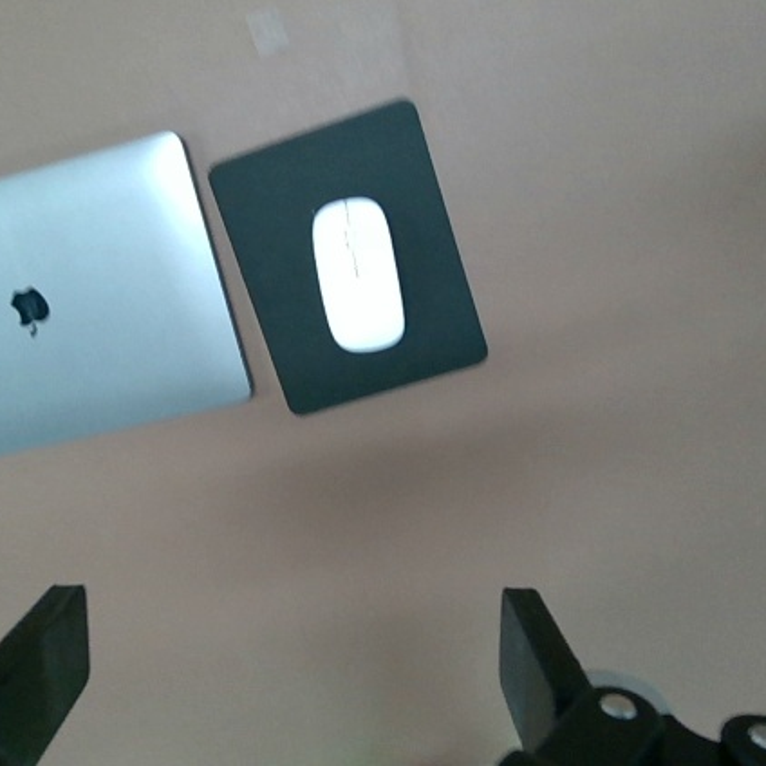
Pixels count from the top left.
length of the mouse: 12 centimeters.
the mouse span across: 6 centimeters.
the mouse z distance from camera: 52 centimeters.
